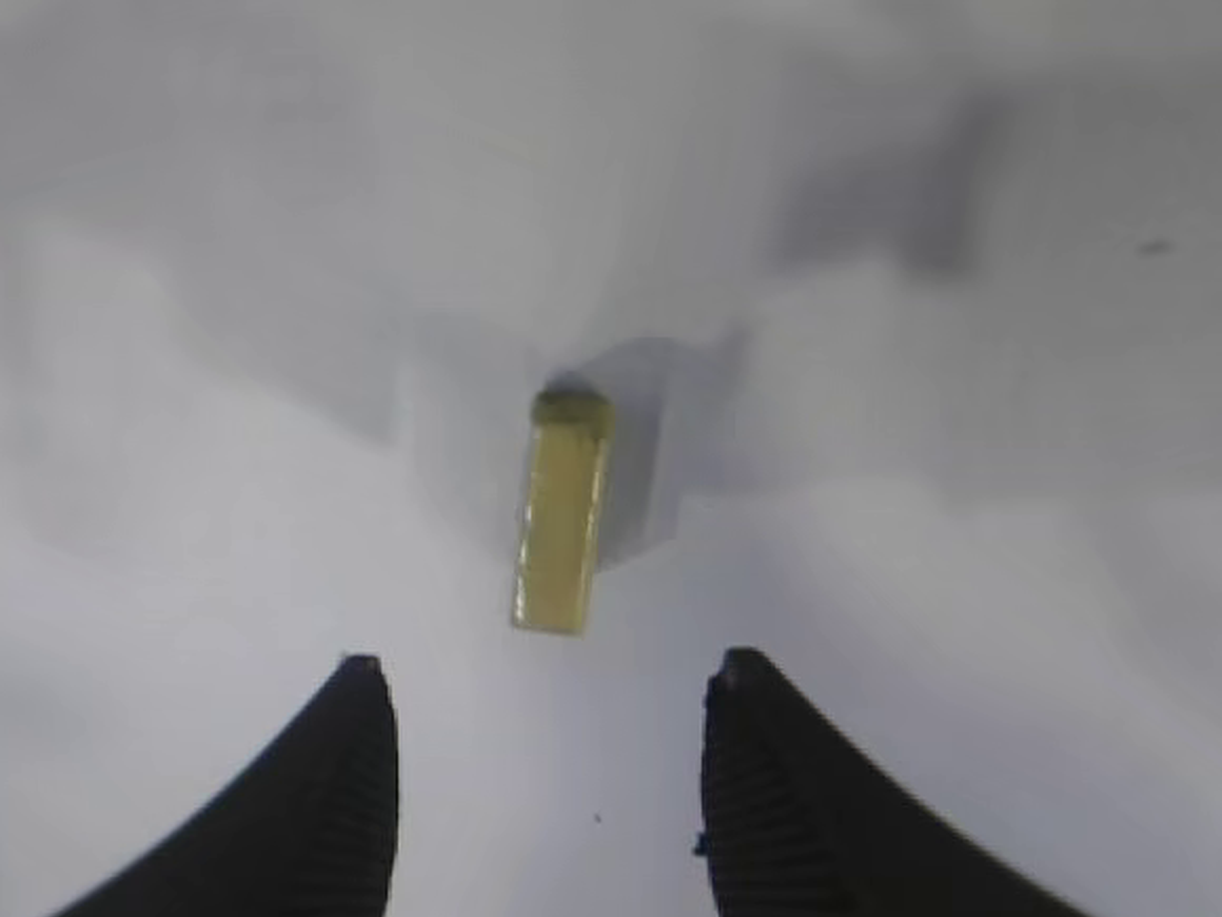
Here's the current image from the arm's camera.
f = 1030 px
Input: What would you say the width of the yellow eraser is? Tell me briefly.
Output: 1.1 cm or so.
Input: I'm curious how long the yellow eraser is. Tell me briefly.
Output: Around 3.6 cm long.
